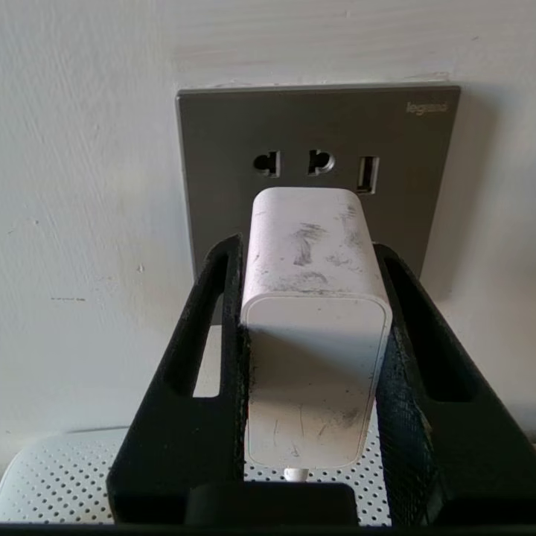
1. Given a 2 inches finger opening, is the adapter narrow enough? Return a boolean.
True
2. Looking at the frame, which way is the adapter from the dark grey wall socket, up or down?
Down.
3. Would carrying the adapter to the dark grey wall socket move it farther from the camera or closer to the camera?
Farther.
